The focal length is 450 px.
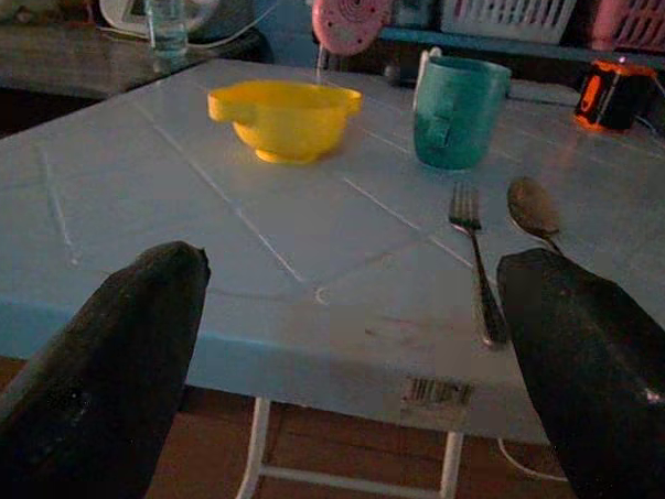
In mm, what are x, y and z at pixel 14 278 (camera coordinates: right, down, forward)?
(-155, 14, 217)

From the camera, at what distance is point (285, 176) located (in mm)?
360

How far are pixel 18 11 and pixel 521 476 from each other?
141.5cm

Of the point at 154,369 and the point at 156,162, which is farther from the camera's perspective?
the point at 156,162

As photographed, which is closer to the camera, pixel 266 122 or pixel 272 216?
pixel 272 216

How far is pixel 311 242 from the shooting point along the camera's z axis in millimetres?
273

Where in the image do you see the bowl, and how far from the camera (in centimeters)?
(282, 119), 34.8 centimeters

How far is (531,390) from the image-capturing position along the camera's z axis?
0.09m

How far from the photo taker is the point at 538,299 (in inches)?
3.33

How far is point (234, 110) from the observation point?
1.139ft

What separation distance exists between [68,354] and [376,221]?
0.26 meters

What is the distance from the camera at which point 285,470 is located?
29.56 inches

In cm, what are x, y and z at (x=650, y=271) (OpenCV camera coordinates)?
(19.8, 1.4, 27.9)

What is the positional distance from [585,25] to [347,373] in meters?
0.81

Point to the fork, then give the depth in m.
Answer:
(487, 307), 0.230 m

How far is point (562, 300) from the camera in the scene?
0.08 m

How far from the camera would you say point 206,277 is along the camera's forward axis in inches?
3.97

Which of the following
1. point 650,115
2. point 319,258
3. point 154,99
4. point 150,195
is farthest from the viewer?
point 650,115

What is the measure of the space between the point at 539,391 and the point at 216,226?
230 mm
